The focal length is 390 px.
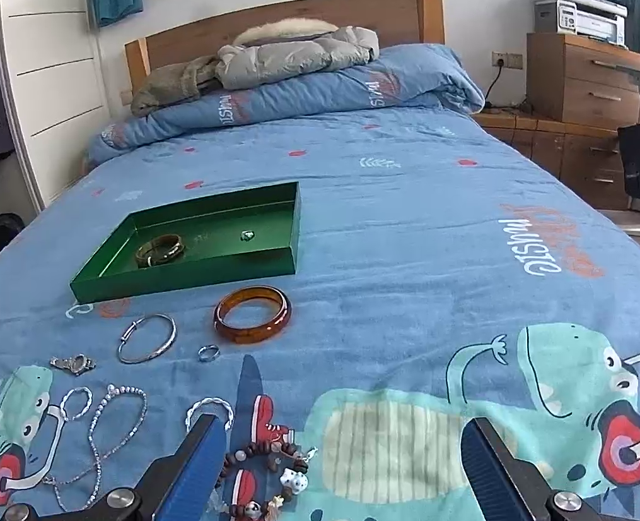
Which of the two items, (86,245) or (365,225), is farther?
(86,245)

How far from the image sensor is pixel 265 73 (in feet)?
4.258

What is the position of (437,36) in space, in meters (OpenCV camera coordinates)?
(0.527, -1.079, 1.566)

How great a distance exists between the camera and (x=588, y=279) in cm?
35.6

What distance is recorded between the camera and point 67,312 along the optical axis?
432 millimetres

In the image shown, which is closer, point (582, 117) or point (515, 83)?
point (582, 117)

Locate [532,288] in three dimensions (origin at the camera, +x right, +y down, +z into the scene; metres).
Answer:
(0.216, 0.023, 0.354)

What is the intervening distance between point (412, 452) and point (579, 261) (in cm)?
32.3

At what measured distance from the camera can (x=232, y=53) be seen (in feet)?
4.324

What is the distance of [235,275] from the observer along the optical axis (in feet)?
1.404

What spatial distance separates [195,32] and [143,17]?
34.8cm

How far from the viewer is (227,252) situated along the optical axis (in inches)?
19.49

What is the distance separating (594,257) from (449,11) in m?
1.704

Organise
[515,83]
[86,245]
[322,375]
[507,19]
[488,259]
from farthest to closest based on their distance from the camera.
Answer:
1. [515,83]
2. [507,19]
3. [86,245]
4. [488,259]
5. [322,375]

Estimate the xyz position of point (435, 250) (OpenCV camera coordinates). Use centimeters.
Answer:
(13.4, -1.4, 44.1)

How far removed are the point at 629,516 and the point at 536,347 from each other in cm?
16.4

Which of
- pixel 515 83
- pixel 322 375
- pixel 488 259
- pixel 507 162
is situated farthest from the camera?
pixel 515 83

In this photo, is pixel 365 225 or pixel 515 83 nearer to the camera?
pixel 365 225

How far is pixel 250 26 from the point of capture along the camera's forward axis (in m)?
1.605

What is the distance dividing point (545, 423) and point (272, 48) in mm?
1470

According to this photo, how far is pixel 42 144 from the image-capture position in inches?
53.45

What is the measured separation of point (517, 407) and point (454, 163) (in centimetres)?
59.0

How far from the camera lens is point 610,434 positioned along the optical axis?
0.196m
